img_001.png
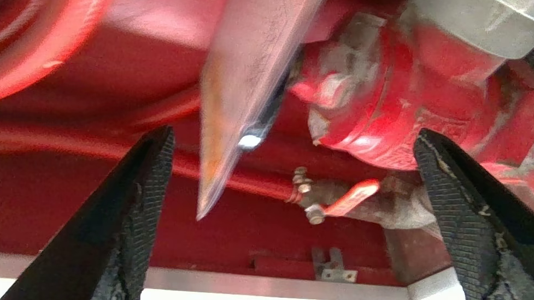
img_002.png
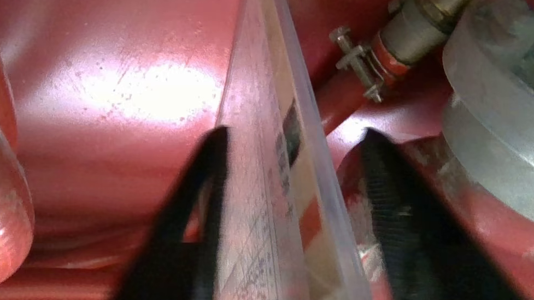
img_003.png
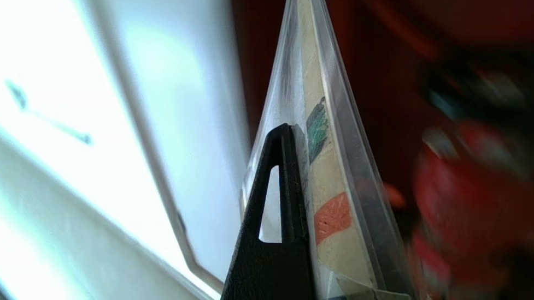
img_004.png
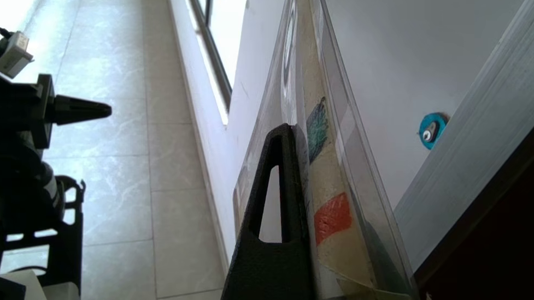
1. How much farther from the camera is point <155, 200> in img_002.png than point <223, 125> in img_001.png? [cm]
5.4 cm
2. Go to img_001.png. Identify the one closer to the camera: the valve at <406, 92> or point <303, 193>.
the valve at <406, 92>
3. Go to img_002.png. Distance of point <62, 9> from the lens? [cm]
roughly 16.1 cm
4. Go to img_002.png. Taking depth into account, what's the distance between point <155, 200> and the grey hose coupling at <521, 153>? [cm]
roughly 24.7 cm
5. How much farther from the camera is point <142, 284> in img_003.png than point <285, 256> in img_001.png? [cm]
121.6 cm
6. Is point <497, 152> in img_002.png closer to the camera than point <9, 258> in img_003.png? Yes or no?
yes
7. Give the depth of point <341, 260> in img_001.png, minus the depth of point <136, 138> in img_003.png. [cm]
-67.5 cm
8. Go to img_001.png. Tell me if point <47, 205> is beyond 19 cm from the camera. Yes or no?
yes
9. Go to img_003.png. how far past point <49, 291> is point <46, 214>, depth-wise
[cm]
roughly 44.0 cm
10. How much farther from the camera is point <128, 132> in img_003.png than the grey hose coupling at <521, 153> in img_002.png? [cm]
94.9 cm
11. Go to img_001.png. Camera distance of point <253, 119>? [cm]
roughly 19.7 cm
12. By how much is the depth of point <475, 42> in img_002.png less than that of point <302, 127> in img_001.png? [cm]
24.9 cm
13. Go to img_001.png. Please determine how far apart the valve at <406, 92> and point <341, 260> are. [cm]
roughly 25.2 cm
